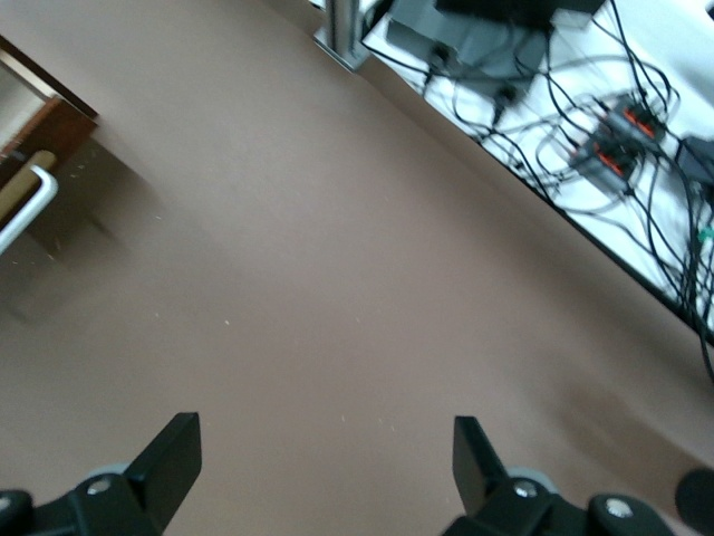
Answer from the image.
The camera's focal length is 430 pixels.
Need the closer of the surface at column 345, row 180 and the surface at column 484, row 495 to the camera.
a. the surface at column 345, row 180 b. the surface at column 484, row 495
b
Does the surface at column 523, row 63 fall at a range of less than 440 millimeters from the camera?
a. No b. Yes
a
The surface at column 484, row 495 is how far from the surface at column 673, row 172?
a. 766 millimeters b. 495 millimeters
a
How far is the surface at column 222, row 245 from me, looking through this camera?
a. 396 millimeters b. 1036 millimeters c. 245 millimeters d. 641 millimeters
d
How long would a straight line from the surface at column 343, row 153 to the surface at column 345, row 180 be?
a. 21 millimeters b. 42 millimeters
b
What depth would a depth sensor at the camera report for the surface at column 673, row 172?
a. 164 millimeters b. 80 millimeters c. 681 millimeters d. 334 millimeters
c
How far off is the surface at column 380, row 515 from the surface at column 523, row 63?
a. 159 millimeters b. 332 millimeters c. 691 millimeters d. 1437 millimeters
c
